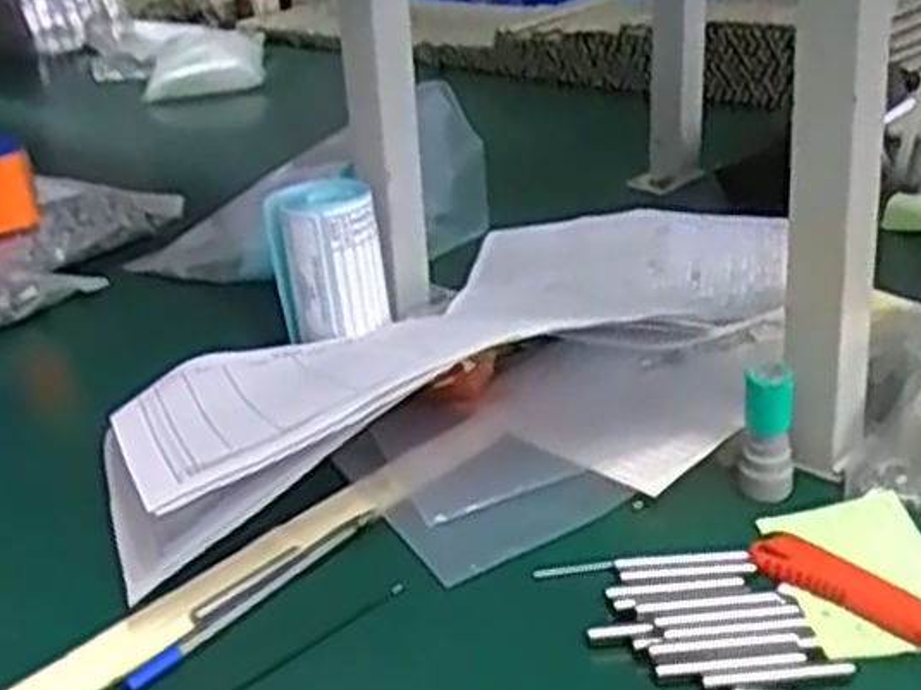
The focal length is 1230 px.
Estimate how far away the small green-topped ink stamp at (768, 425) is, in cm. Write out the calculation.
Edges: (765, 363), (764, 503)
True span: about 6.5 cm
Span in pixels = sqrt((765 - 764)^2 + (503 - 363)^2) = 140 px
Depth = focal length * true span / span in pixels = 1230 * 6.5 / 140 = 57.1 cm
